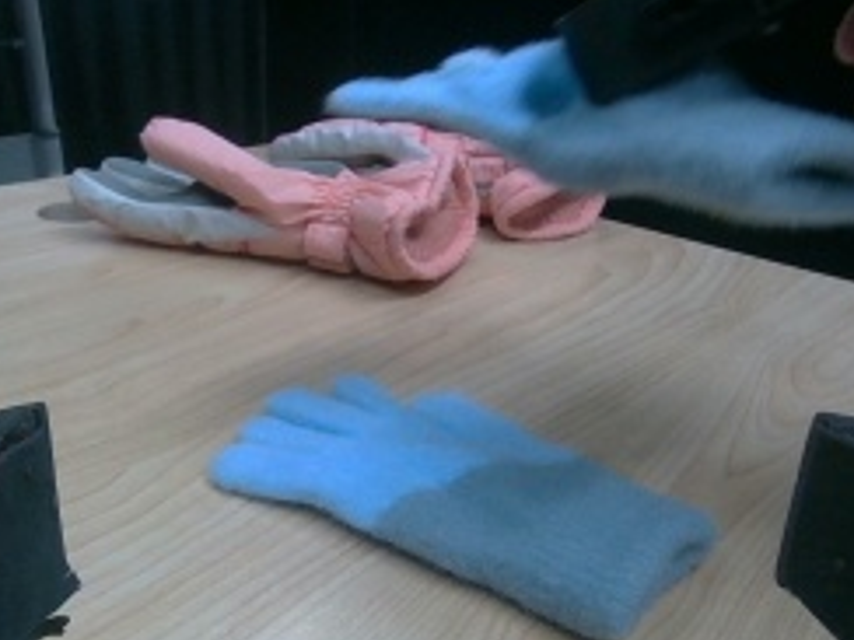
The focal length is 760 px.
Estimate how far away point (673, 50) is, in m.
0.17
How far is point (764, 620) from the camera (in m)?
0.18
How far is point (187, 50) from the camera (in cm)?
102.5
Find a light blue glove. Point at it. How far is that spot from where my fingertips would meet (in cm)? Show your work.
Where the fingertips would meet: pixel (414, 463), depth ≈ 11.4 cm
Light blue glove: pixel (425, 470), depth ≈ 21.5 cm
Forward = object depth - fingertip depth = 21.5 - 11.4 = 10.1 cm
Right of the fingertips ≈ 1.2 cm
Down from the fingertips ≈ 0.9 cm
Total distance = √(forward² + right² + down²) = √(10.1² + 1.2² + 0.9²) = 10.2 cm
